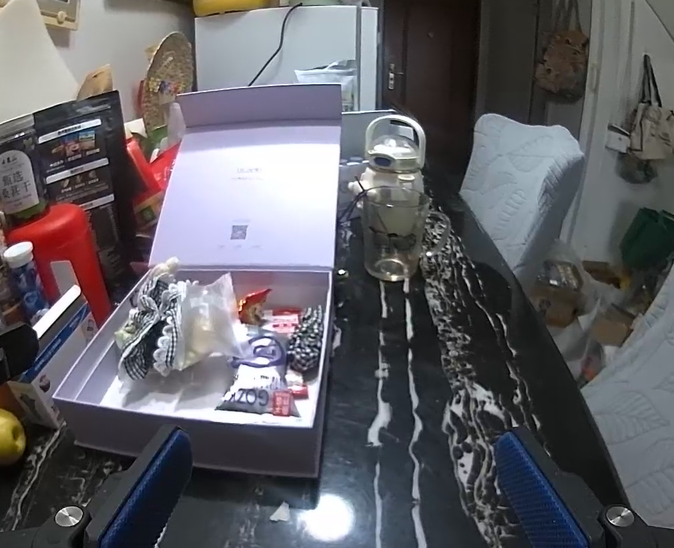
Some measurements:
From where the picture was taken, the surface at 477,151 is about 90.7 cm away.
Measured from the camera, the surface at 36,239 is 34.1 cm away.
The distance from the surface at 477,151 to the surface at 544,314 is 109.3 cm.
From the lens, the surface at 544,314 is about 168.8 cm away.
